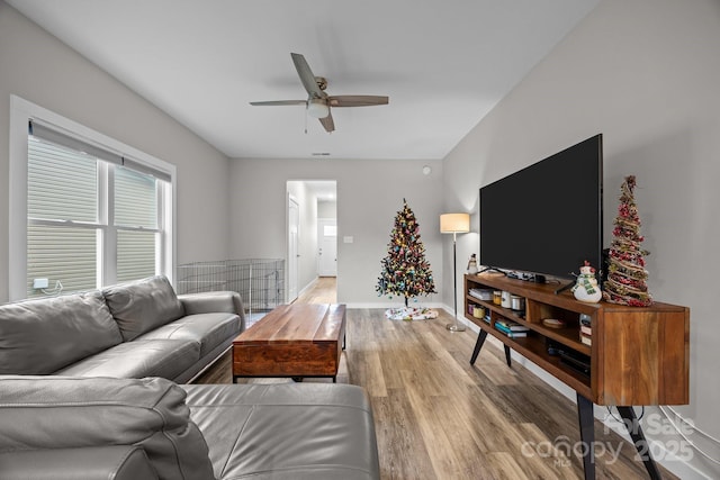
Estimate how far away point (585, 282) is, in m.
1.563
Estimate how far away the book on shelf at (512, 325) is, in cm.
236.7
